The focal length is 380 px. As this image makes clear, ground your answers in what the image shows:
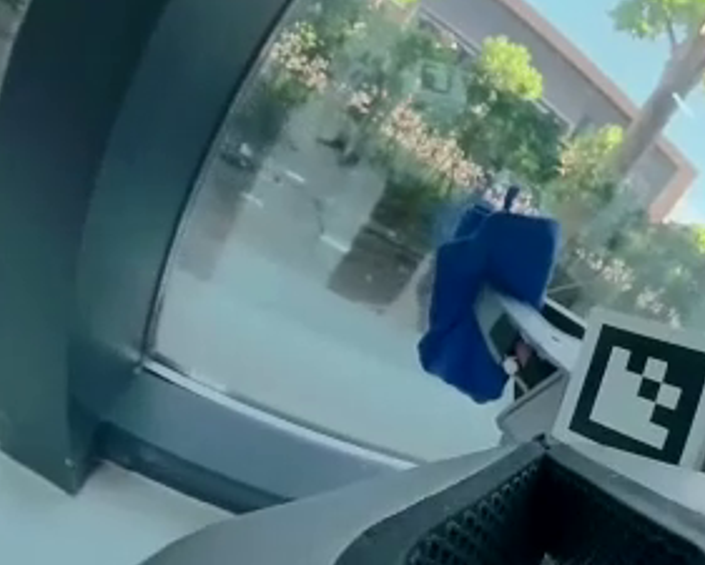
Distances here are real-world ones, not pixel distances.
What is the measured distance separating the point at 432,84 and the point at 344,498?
28.8 cm

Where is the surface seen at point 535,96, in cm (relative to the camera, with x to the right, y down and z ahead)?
(14.0, -15.8, 27.0)

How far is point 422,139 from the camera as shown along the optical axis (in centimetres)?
30.0

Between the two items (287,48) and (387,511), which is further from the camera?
(287,48)

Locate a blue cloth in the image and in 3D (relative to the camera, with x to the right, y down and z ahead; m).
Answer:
(465, 295), at (0.075, 0.009, 0.256)

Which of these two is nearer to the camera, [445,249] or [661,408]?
[661,408]

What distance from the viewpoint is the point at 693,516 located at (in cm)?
4.7

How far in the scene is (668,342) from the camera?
10.7cm

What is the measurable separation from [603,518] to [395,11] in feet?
1.053

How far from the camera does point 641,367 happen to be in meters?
0.115

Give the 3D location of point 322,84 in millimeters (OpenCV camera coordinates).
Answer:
(-31, -149, 287)

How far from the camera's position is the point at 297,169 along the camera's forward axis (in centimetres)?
32.0

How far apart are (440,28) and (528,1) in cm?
7.5

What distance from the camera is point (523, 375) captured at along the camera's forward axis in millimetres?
187

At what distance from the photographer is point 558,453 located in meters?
0.087

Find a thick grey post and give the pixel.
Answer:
(99, 202)

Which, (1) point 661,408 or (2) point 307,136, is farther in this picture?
(2) point 307,136

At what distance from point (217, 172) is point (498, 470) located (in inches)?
11.82

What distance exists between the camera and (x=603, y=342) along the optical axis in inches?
5.17

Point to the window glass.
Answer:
(450, 99)
